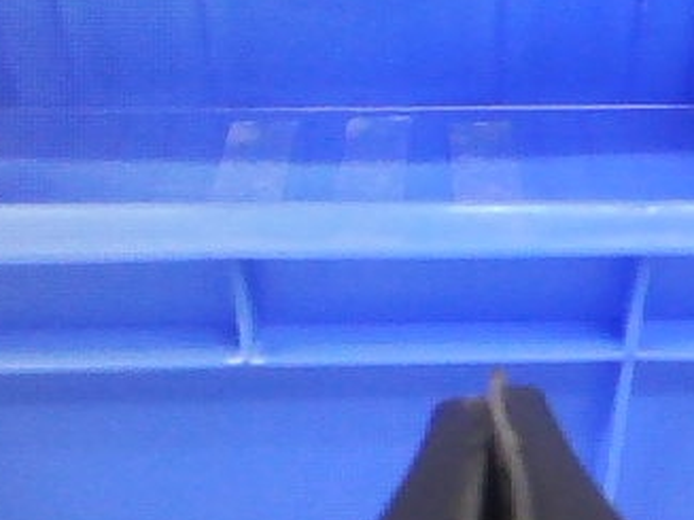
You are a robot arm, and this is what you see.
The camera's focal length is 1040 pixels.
Question: Report the depth value at the point at (x=459, y=493). Measure in centimetres. Leave out the unit.
Answer: 9.1

Question: Which is at less depth: the point at (x=501, y=446) or the point at (x=141, y=175)?
Answer: point at (x=501, y=446)

Question: Tell me the distance between the camera and the point at (x=538, y=327). Measure in centimetres. Leave out the unit.
Answer: 17.7

Question: does the camera sit more than 20 centimeters from the point at (x=268, y=62)
Answer: Yes.

